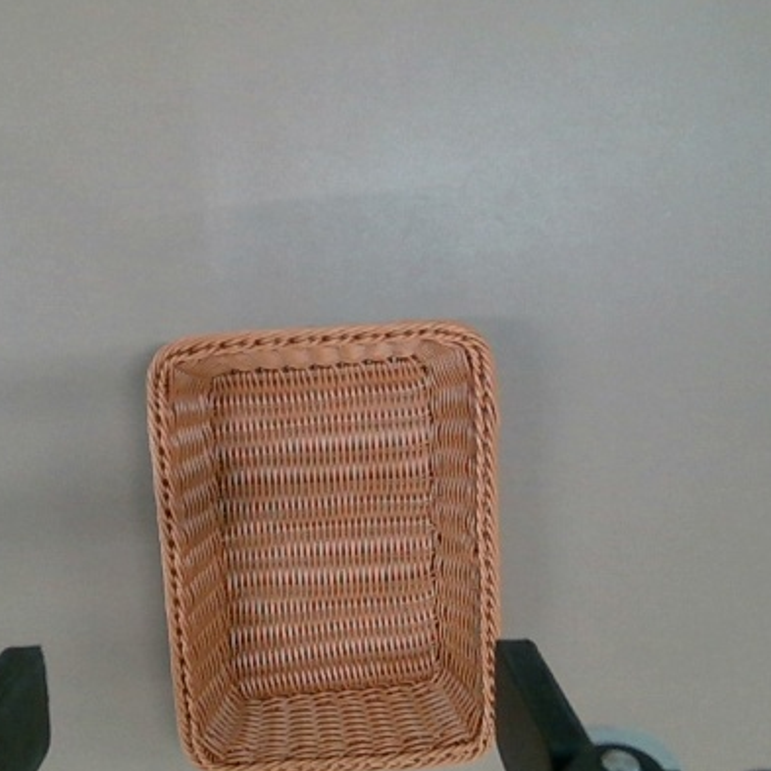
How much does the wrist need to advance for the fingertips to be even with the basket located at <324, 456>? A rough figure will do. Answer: About 0.43 m along the axis.
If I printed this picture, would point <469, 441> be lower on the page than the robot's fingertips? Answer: No.
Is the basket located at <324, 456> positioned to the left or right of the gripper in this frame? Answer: Confirmed: right.
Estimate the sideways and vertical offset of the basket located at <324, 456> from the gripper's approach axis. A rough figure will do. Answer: It's 0.02 m to the right and 0.05 m down.
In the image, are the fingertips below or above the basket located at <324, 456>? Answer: The fingertips appear below the basket located at <324, 456> in the image.
